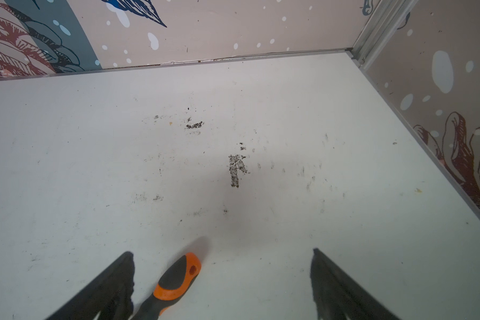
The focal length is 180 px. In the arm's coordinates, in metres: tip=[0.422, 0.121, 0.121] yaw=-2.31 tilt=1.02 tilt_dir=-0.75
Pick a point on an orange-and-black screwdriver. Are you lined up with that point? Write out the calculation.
Orange-and-black screwdriver: at (178, 279)
Going straight down, the gripper lands at: (218, 267)
Offset right in the image ≈ -0.036 m
Offset up in the image ≈ -0.010 m
Image right, in the arm's axes = (cos(yaw), sin(yaw)) = (cos(-2.31), sin(-2.31)) = (-0.674, -0.739)
Image up, in the arm's axes = (-sin(yaw), cos(yaw)) = (0.739, -0.674)
Move = offset right * image right + offset up * image up = -0.036 * (-0.674, -0.739) + (-0.010) * (0.739, -0.674) = (0.017, 0.033) m
Goal = tip + move = (0.422, 0.121) + (0.017, 0.033) = (0.439, 0.154) m
Distance to move = sqrt(0.017^2 + 0.033^2) = 0.037 m
Lined up (within 0.02 m)? 0.037 >= 0.02, so no
